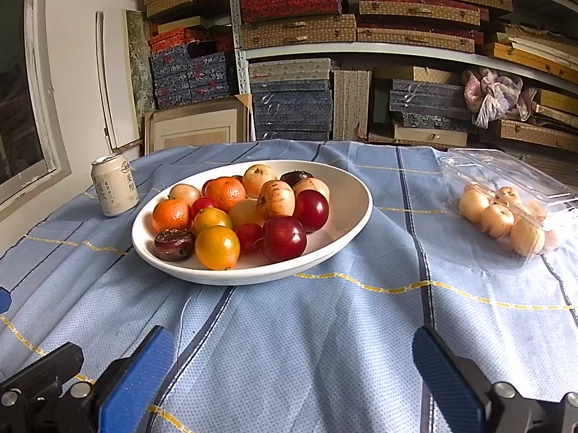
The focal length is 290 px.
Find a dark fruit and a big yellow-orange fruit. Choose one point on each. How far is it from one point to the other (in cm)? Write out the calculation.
Dark fruit: pixel (311, 205), depth ~ 27.6 cm
Big yellow-orange fruit: pixel (218, 248), depth ~ 23.6 cm
Gap across the image ~ 8.8 cm
Depth gap = 27.6 - 23.6 = 4.0 cm
Straight-line distance = sqrt(gap across the image**2 + depth gap**2) = sqrt(8.8**2 + 4.0**2) = 9.7 cm
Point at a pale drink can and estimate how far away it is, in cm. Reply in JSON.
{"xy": [112, 175], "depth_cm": 36.4}
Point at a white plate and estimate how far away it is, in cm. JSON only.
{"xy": [350, 205], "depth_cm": 31.3}
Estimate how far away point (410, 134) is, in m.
1.187
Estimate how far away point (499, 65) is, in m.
0.863
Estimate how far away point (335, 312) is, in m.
0.212
